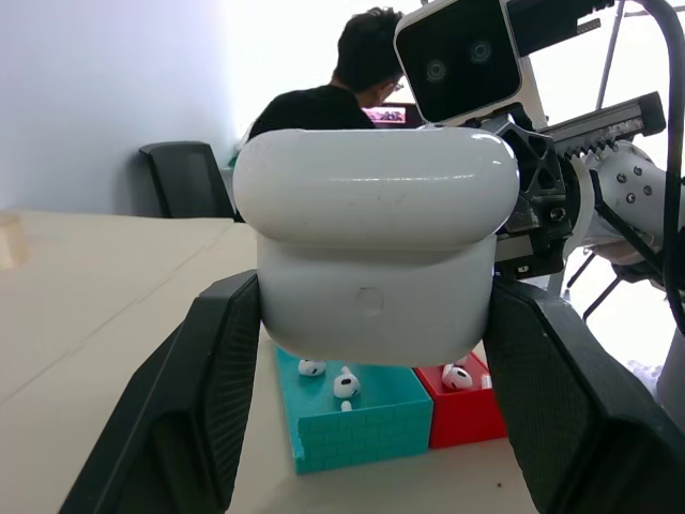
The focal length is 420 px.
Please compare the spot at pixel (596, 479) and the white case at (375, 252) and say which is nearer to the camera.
the spot at pixel (596, 479)
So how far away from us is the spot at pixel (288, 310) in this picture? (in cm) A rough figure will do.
approximately 9 centimetres
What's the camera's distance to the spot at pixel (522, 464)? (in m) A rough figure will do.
approximately 0.08 metres
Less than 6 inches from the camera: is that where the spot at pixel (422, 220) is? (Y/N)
Y
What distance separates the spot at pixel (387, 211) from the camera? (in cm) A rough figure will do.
approximately 8 centimetres
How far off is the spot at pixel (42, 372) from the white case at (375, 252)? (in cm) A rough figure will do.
approximately 36 centimetres
